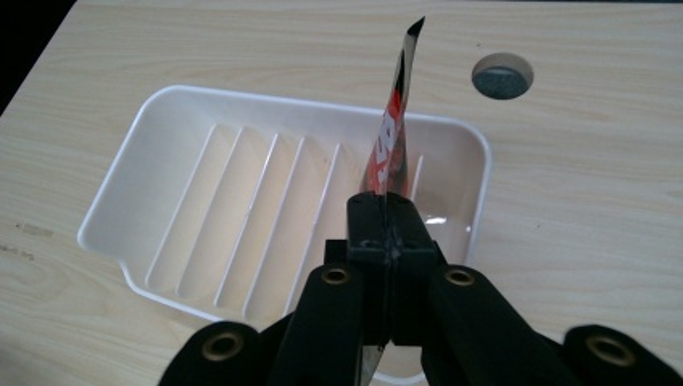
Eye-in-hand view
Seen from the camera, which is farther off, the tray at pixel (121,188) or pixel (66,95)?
Pixel (66,95).
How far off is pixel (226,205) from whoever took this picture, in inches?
9.9 in.
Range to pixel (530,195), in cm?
25.9 cm.
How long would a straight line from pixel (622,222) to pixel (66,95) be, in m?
0.566 m.
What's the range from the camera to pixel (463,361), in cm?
5.4 cm.
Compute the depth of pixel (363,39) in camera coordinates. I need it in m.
0.345 m.
